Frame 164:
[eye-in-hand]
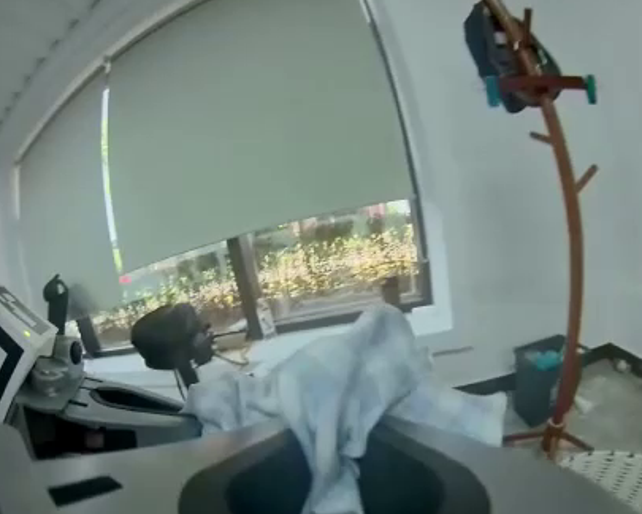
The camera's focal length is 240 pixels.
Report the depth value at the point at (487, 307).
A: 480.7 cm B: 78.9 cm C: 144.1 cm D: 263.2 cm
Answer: B
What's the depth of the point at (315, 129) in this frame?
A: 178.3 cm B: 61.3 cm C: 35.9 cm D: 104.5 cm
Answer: D
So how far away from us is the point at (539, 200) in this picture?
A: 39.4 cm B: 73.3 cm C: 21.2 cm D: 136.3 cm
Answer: B
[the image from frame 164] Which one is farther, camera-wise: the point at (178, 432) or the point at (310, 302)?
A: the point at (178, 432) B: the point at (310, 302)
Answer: B
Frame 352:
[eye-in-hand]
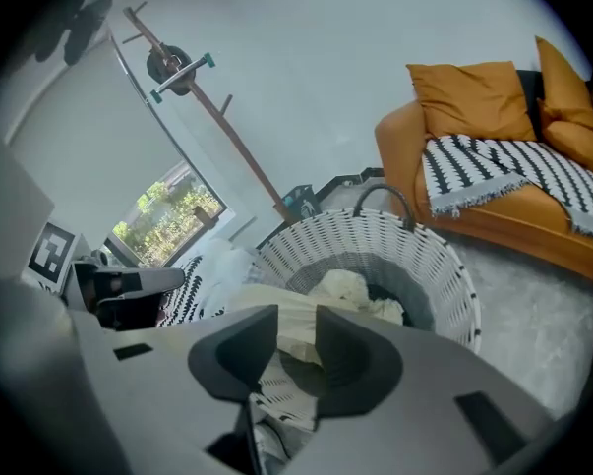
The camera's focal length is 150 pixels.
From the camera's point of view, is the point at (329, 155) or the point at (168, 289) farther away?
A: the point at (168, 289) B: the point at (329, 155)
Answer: B
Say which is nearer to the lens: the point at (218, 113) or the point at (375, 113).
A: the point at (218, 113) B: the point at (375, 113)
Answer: A
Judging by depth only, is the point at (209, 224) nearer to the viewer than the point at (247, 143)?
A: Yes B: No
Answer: B
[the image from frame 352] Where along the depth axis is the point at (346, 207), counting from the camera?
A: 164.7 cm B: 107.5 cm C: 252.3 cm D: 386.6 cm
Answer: B
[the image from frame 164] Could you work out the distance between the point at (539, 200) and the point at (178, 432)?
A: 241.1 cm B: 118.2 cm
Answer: B
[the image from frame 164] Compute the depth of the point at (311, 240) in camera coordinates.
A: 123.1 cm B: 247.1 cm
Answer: A
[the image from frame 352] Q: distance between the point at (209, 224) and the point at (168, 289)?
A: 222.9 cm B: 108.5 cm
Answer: B
